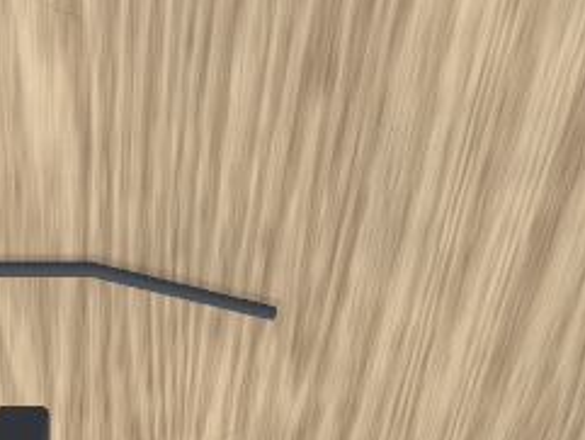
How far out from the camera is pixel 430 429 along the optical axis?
29.9 cm

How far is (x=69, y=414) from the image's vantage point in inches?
10.07

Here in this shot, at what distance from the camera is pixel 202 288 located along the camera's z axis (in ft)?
0.80

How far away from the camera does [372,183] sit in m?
0.24

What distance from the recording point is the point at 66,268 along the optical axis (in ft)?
0.73

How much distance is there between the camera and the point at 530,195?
25.6cm

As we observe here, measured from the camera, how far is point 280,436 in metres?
0.28
